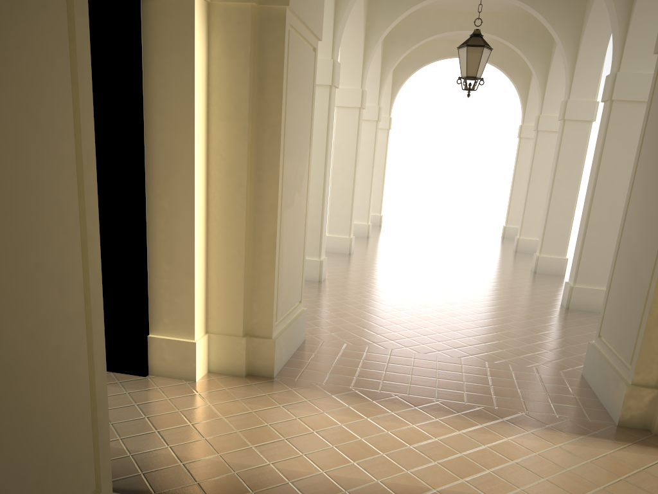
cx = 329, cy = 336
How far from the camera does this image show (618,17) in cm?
900

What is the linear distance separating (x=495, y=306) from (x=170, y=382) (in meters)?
6.41

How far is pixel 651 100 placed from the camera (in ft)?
19.3

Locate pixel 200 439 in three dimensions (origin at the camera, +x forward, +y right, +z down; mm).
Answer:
(4668, -1063, 852)

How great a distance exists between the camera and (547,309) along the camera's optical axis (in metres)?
10.2

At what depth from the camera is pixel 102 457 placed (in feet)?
9.66

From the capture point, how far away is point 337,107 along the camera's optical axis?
1378cm

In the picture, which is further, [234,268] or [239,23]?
[234,268]

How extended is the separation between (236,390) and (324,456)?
5.00 feet

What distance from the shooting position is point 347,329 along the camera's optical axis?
8081 mm

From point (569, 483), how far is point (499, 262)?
1160cm

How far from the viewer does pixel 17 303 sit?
2189 millimetres

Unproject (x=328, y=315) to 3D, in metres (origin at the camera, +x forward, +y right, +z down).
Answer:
(8.71, 0.00, -0.33)

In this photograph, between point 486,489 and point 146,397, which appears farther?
point 146,397

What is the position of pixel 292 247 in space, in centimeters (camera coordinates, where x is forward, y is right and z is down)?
(637, -42, -101)

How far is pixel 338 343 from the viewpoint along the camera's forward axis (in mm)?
7417

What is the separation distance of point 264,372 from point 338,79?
21.8 feet

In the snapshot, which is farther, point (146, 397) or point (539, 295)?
point (539, 295)

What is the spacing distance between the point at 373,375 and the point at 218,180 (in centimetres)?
267

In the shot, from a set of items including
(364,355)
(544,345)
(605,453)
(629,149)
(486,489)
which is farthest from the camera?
(629,149)

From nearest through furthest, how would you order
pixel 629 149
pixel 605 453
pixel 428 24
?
pixel 605 453
pixel 629 149
pixel 428 24

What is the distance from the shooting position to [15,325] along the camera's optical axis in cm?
220

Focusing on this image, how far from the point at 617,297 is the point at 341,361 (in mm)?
3142
